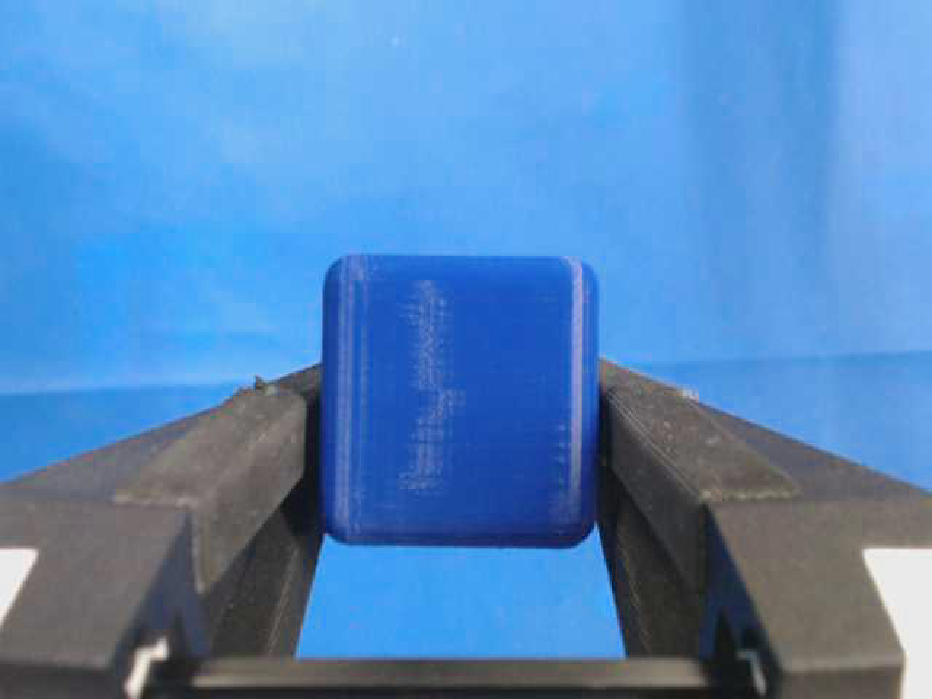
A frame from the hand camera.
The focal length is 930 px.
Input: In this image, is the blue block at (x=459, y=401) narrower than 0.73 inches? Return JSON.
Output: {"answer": false}
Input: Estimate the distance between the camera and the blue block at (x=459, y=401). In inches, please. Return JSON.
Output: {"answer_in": 5}
